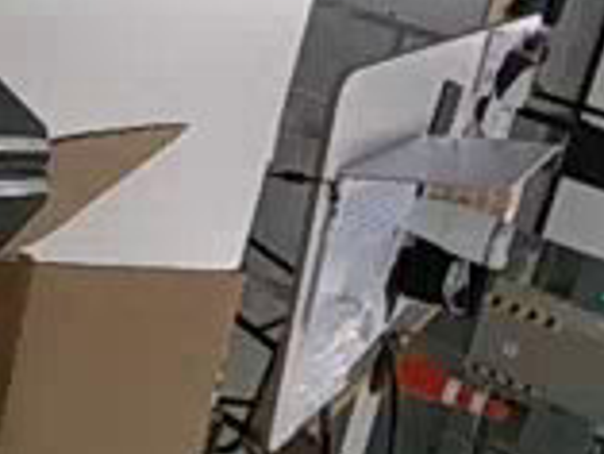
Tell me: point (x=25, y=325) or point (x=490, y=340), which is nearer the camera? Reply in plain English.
Going with point (x=25, y=325).

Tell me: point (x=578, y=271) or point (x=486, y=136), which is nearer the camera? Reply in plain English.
Going with point (x=486, y=136).

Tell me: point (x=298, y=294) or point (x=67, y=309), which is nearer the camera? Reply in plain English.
Going with point (x=67, y=309).

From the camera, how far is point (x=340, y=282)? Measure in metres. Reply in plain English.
Its depth is about 1.24 m.

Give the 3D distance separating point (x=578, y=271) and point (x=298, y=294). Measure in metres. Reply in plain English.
It comes to 10.27 m.

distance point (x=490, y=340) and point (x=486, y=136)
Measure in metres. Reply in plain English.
It comes to 7.03 m.

